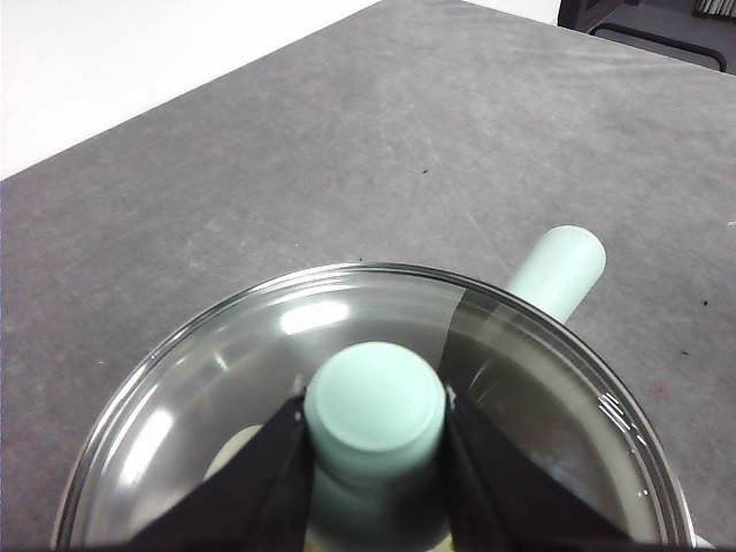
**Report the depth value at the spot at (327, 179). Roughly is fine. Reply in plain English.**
The spot at (327, 179) sits about 463 mm away.

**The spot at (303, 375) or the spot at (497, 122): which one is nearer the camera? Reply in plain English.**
The spot at (303, 375) is in front.

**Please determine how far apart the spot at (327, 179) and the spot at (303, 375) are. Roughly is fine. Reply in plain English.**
Close to 308 mm.

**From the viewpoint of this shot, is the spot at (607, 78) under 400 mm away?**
No.

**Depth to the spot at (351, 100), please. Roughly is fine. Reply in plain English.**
Roughly 556 mm from the viewpoint.

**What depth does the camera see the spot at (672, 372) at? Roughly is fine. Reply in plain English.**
I'd estimate 328 mm.

